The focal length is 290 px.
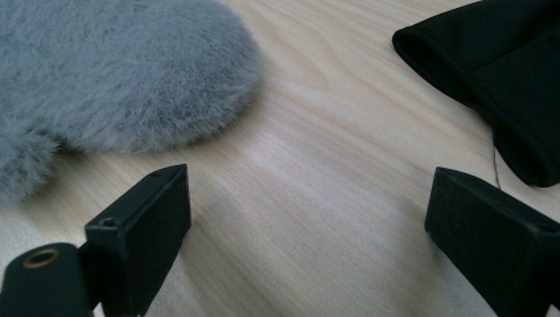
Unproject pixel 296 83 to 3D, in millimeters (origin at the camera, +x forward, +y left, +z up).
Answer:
(134, -8, 35)

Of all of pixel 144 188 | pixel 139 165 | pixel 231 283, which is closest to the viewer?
pixel 144 188

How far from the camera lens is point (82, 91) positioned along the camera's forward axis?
0.330 feet

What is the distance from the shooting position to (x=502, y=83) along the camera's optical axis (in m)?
0.118

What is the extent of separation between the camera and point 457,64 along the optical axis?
123mm

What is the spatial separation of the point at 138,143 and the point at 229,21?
6.0 cm

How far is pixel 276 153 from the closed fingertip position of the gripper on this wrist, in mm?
14

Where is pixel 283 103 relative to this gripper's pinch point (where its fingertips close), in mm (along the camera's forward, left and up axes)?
(16, 7, 31)

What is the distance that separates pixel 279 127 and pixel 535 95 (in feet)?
0.342

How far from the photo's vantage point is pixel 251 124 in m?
0.123

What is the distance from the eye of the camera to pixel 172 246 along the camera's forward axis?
0.074 metres

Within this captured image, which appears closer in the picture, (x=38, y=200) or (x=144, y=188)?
(x=144, y=188)

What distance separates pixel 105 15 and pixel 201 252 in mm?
96

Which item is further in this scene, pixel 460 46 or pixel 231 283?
pixel 460 46

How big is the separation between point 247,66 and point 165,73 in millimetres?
32

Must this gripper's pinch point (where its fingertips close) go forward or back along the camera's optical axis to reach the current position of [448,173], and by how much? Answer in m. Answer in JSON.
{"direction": "back", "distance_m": 0.033}

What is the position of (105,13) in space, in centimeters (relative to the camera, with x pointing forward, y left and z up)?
(10.8, 6.6, 5.5)

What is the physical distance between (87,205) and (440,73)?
159 millimetres

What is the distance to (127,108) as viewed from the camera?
10.1 centimetres

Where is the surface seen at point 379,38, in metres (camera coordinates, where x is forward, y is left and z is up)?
(0.149, -0.052, 0.062)

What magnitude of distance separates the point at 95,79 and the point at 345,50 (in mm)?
111

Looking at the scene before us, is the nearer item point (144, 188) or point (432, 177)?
point (144, 188)

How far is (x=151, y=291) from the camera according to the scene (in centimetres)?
6.5

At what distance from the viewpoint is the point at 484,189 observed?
72 mm

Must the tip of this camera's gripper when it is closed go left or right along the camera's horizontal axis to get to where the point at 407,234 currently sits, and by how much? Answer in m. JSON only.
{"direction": "right", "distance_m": 0.036}

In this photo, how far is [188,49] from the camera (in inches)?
4.19

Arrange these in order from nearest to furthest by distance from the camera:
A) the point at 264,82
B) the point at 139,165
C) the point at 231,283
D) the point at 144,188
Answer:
the point at 144,188
the point at 231,283
the point at 139,165
the point at 264,82
